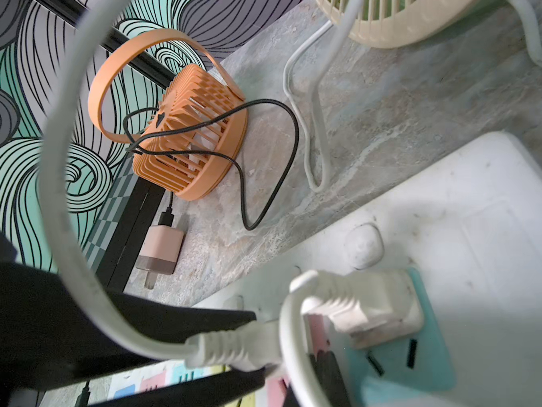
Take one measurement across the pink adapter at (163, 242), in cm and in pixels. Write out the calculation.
Actual span ≈ 4.1 cm
Edge pixels: (146, 235), (180, 249)
Span in the image = √((180 − 146)² + (249 − 235)²) = 37 px
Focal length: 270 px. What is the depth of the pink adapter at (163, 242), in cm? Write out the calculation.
Distance from the camera = focal length × actual span ÷ span in the image = 270 × 4.1 ÷ 37 = 29.9 cm
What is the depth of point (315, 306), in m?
0.08
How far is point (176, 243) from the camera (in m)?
0.30
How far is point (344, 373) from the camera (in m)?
0.10
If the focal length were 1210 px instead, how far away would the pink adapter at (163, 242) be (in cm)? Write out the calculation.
Distance from the camera = focal length × actual span ÷ span in the image = 1210 × 4.1 ÷ 37 = 134.1 cm
